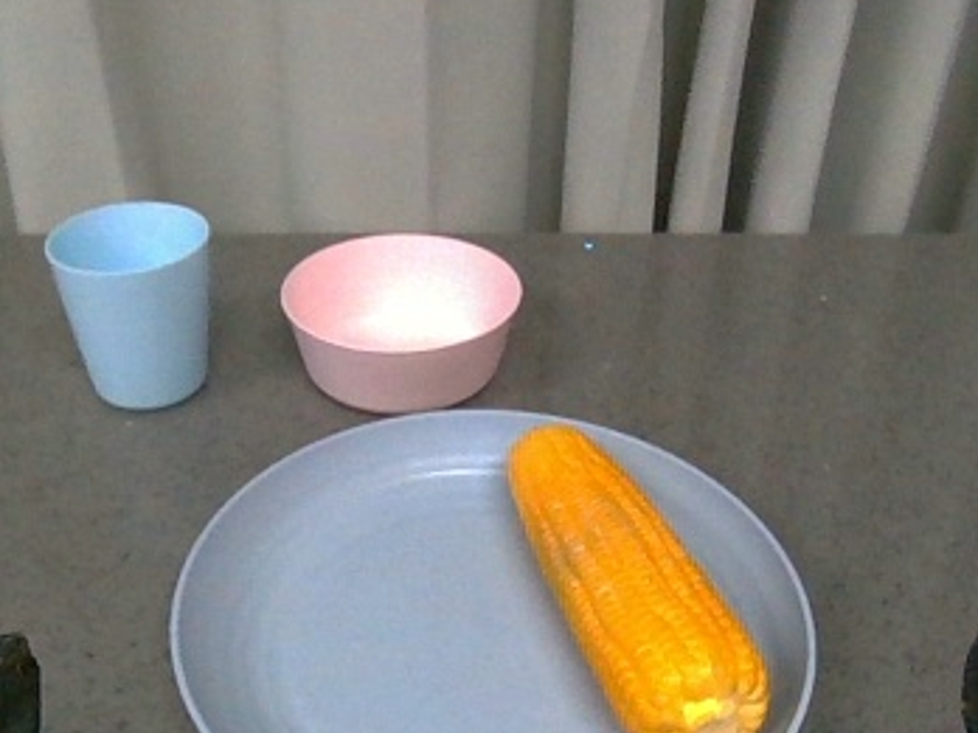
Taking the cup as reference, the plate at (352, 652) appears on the right side in the photo.
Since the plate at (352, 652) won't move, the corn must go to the left in the image to meet it.
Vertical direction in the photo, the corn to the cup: up.
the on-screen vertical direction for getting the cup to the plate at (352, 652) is down
